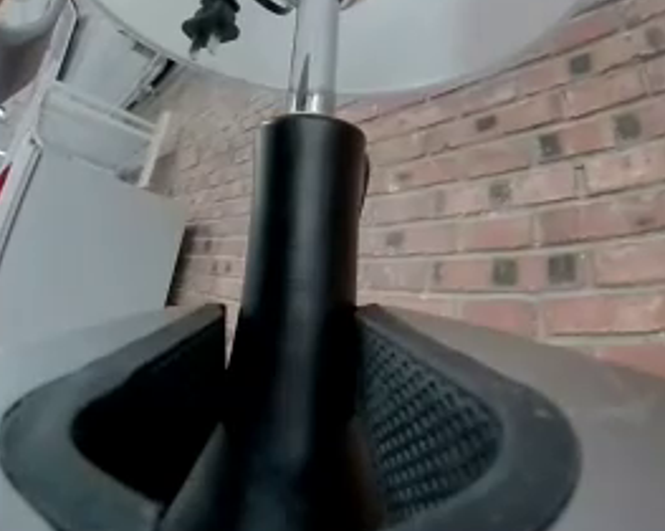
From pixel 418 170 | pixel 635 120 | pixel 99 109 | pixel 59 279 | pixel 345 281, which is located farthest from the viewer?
pixel 99 109

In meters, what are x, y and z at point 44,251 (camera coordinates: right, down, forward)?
(-0.765, 0.016, 0.893)

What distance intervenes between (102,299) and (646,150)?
49.02 inches

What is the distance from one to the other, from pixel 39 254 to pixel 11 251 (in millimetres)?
75

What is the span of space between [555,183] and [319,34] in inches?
20.52

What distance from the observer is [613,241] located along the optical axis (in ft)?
1.463

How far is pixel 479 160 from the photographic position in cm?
59.7

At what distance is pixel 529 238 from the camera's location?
527mm

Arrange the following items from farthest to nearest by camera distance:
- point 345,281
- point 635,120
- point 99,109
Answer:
point 99,109 → point 635,120 → point 345,281

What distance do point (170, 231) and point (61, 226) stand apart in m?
0.337

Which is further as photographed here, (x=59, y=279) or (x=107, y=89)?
(x=107, y=89)

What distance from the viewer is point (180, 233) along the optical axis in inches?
47.07

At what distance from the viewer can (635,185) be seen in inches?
16.80

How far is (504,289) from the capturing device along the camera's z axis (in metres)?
0.545

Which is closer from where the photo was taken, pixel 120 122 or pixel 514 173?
pixel 514 173

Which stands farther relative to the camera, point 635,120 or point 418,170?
point 418,170

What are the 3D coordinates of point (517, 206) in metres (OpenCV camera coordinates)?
(0.272, -0.074, 0.544)

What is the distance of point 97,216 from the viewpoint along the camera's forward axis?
0.991 meters

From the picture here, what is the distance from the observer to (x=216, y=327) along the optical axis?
0.110 m

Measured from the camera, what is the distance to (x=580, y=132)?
1.575 ft

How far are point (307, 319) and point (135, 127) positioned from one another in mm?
1831

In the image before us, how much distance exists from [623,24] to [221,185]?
45.59 inches

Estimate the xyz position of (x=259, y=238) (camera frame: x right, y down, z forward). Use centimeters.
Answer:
(-2.0, -0.7, 10.5)
